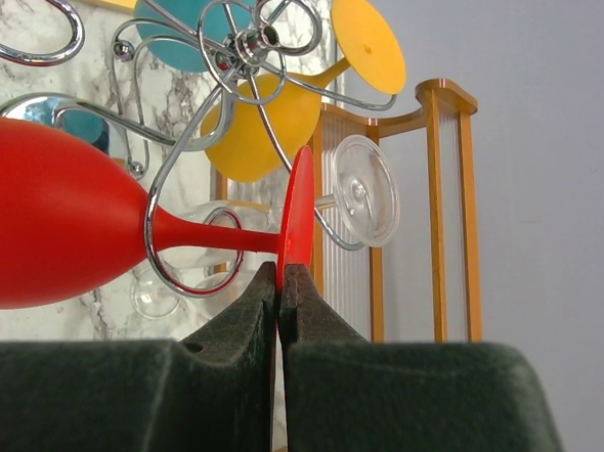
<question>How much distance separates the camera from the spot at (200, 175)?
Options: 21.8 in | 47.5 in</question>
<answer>21.8 in</answer>
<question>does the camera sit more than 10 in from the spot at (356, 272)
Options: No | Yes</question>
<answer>Yes</answer>
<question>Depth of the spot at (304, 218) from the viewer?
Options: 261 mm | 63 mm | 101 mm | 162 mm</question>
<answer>162 mm</answer>
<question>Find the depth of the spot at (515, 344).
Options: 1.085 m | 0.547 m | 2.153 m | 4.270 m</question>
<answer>0.547 m</answer>
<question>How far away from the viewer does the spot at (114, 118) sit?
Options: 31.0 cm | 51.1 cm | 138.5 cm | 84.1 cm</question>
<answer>31.0 cm</answer>
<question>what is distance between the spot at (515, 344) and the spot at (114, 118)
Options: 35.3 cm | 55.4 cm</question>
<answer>55.4 cm</answer>
